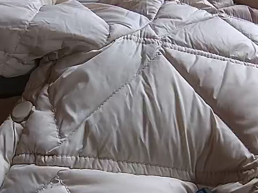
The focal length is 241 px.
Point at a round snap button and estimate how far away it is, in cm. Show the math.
Pixel: (22, 111)
Opposite edges: (15, 121), (28, 101)
Size in pixels = sqrt((28 - 15)^2 + (121 - 101)^2) = 24 px
True size: about 1.3 cm
Distance from the camera = focal length * true size / size in pixels = 241 * 1.3 / 24 = 13.1 cm
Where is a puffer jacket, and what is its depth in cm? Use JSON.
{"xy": [173, 108], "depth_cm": 10.8}
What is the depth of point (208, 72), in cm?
12.1
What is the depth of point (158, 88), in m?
0.114
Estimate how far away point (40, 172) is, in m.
0.106
